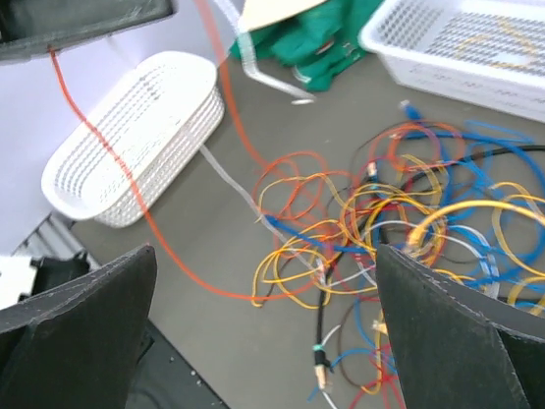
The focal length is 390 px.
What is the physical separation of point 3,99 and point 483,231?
75.8 cm

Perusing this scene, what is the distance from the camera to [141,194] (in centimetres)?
63.6

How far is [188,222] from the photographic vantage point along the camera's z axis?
628 mm

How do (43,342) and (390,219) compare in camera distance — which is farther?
(390,219)

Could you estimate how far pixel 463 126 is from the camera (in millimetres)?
531

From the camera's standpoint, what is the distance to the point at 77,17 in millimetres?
162

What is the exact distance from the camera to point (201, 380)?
19.10 inches

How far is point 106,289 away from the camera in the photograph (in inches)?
4.03

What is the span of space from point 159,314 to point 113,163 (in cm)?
36.2

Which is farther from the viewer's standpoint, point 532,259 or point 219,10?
point 219,10

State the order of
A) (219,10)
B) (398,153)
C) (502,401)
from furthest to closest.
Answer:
(219,10) → (398,153) → (502,401)

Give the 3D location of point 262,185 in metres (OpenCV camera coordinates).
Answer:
(-0.015, -0.030, 0.609)

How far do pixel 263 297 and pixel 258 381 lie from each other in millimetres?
103

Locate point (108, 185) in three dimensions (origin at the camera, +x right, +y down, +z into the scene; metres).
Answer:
(-0.320, -0.037, 0.749)

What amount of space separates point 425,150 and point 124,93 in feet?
1.915

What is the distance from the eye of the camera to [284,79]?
0.722 m

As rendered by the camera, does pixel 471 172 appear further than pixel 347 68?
No

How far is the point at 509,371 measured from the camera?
0.066 metres

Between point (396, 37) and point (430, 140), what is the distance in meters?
0.175

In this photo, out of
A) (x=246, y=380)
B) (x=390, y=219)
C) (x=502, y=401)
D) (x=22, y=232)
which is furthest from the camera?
(x=22, y=232)

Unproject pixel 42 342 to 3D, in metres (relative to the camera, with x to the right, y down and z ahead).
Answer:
(-0.045, 0.027, 0.074)

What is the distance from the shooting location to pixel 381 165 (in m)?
0.547

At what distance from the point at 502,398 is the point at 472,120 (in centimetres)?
54.1
